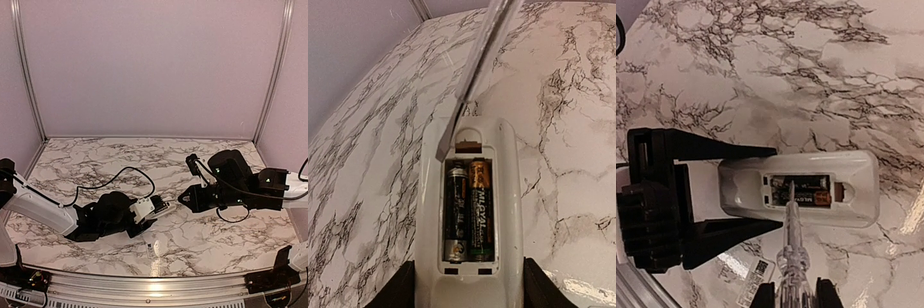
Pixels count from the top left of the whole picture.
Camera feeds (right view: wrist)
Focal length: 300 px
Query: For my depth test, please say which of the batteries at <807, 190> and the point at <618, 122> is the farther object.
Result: point at <618, 122>
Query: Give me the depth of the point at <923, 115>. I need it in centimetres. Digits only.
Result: 25.7
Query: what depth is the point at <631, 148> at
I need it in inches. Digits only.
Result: 7.2
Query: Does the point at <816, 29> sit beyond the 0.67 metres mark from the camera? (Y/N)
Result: N
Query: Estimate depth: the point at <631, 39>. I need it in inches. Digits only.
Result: 21.8
